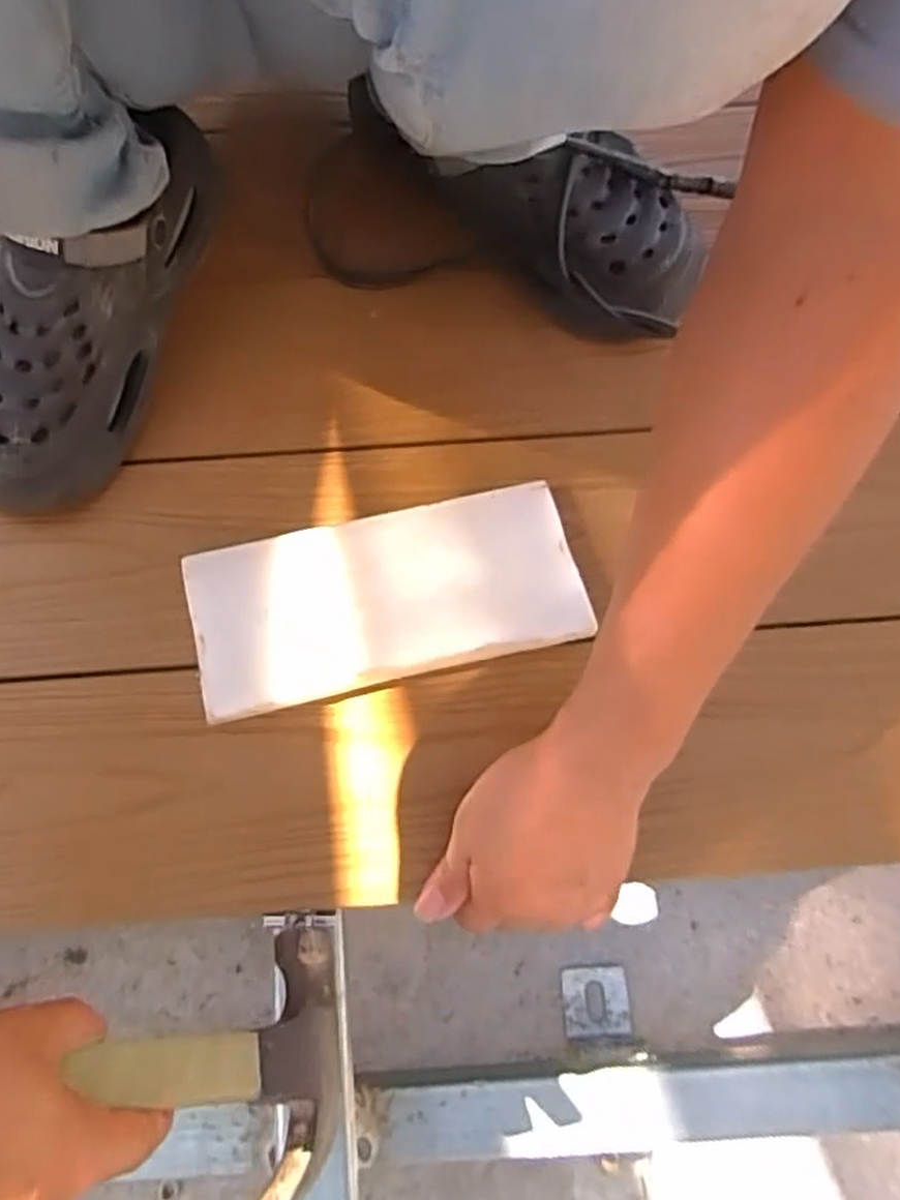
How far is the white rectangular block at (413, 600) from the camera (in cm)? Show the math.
Edge pixels: (193, 642), (573, 556)
Actual span ≈ 23.7 cm
Apparent span = √((573 - 193)² + (642 - 556)²) = 390 px
Focal length ≈ 780 px
Depth = focal length · actual span / apparent span = 780 · 23.7 / 390 = 47.4 cm
